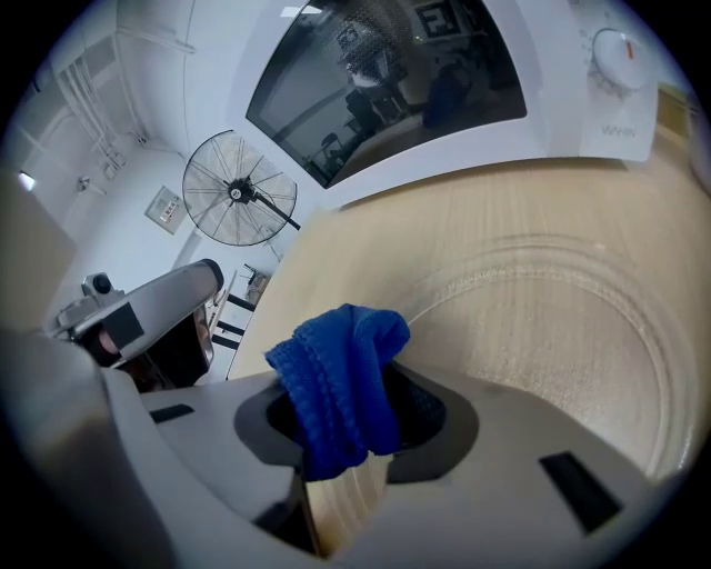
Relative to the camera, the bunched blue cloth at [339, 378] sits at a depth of 7.2 centimetres.
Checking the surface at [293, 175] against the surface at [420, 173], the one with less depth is the surface at [420, 173].
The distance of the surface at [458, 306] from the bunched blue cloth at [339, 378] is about 8.6 centimetres.
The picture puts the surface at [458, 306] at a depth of 10.2 centimetres.
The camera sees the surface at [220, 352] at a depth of 202.5 centimetres.
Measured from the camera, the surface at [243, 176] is 101.7 centimetres away.
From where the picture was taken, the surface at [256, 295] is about 218.1 centimetres away.
